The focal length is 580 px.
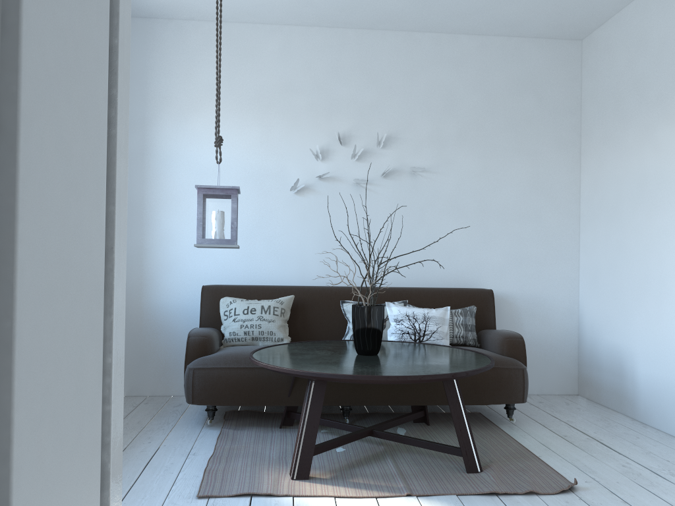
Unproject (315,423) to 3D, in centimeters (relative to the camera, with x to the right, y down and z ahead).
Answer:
(-10, 74, 272)

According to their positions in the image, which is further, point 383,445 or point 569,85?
point 569,85

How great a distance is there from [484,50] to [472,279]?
5.88ft

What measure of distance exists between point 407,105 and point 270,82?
106cm

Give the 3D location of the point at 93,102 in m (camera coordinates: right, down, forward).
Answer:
(-0.25, -0.17, 0.60)

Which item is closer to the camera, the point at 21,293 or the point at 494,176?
the point at 21,293

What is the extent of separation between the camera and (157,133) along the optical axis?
4353 millimetres

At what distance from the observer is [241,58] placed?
4.41 meters

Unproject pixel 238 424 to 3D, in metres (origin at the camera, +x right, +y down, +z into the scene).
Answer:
(-0.59, 0.97, 3.53)

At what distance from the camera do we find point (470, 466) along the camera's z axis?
109 inches

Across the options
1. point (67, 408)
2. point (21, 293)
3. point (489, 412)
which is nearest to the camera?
point (21, 293)

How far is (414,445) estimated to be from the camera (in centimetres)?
298

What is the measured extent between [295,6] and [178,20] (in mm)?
925

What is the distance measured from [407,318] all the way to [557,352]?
1.46 metres

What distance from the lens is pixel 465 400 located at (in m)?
3.53

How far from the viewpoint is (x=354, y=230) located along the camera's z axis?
14.7 feet

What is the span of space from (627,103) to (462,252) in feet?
5.02

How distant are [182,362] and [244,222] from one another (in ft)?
3.76

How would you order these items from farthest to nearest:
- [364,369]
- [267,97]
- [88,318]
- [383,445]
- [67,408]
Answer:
[267,97], [383,445], [364,369], [88,318], [67,408]

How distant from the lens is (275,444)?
3.13 meters

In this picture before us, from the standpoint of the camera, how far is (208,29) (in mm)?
4390

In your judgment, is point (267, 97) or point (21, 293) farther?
point (267, 97)

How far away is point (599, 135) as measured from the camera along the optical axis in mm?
4362
